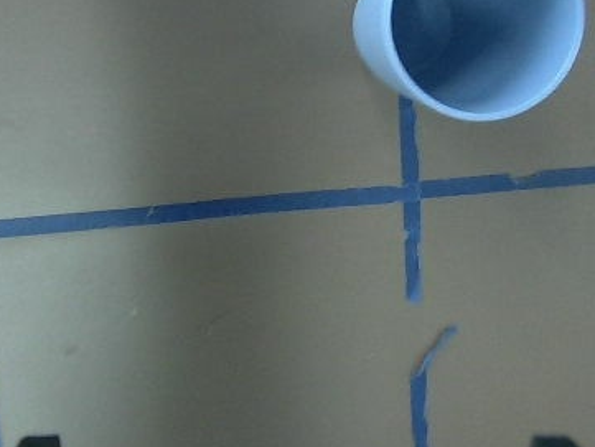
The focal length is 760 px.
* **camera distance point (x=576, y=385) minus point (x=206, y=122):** 7.0 centimetres
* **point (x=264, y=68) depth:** 39.0 centimetres
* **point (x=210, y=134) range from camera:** 39.4 centimetres
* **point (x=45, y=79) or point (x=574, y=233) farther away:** point (x=574, y=233)
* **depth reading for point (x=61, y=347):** 41.0 centimetres
